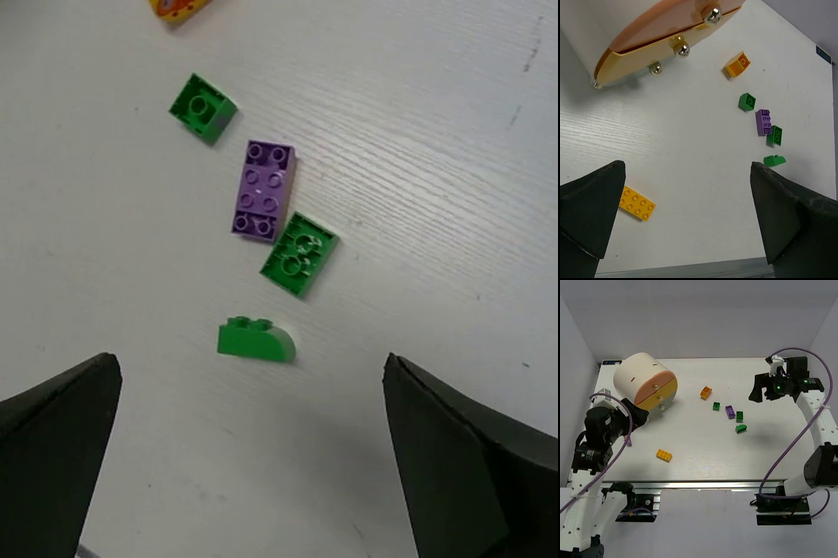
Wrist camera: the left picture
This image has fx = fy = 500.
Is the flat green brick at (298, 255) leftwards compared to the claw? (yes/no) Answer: No.
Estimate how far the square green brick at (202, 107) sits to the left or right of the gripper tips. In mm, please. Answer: 44 mm left.
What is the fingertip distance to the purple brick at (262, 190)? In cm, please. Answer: 20.4 cm.
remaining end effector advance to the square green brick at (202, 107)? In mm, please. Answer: 246 mm.
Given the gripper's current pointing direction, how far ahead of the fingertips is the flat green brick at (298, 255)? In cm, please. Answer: 15.4 cm.
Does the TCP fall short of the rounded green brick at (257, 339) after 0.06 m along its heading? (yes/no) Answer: Yes.
